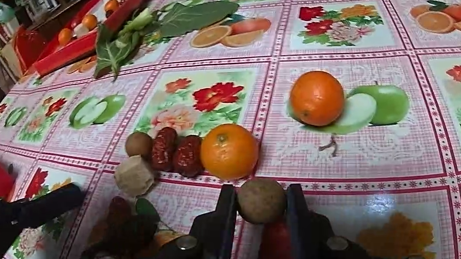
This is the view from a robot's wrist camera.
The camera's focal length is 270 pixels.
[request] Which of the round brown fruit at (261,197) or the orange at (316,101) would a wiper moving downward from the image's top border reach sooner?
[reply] The orange.
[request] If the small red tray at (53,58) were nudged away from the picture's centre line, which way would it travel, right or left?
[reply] Left.
